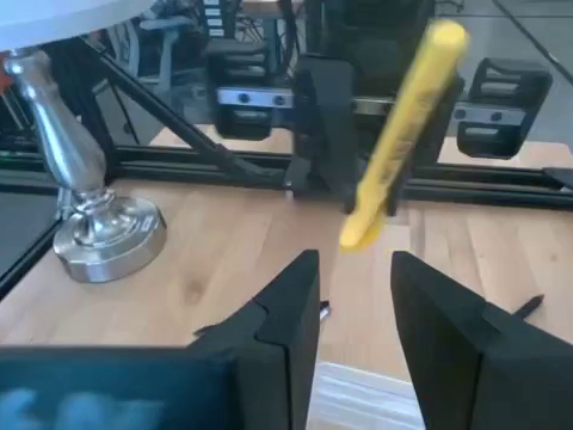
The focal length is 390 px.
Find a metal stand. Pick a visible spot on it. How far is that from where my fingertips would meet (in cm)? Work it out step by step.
Where the fingertips would meet: at (358, 282), depth: about 10.9 cm
Metal stand: at (88, 204), depth: about 45.2 cm
Forward = object depth - fingertip depth = 45.2 - 10.9 = 34.3 cm
Right of the fingertips: about -28.3 cm
Down from the fingertips: about -3.2 cm
Distance = sqrt(forward^2 + right^2 + down^2) = sqrt(34.3^2 + (-28.3)^2 + (-3.2)^2) = 44.6 cm
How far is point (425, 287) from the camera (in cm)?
8.4
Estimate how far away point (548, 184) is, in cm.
59.0
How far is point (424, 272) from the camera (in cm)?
9.4
